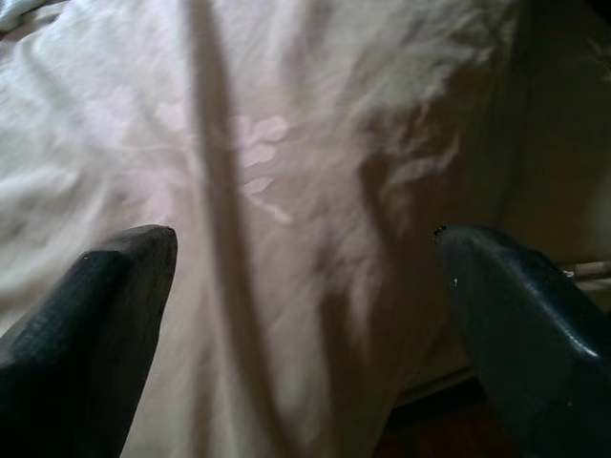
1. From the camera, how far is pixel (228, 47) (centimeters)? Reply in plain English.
The camera is 23.8cm from pixel (228, 47).
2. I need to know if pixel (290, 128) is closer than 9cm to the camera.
No
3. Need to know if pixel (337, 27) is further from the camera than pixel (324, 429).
Yes
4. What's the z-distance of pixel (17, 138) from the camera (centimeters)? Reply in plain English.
Approximately 23.7cm.
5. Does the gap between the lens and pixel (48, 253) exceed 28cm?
No
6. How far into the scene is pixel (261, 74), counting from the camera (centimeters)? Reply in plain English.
That's 22.1cm.
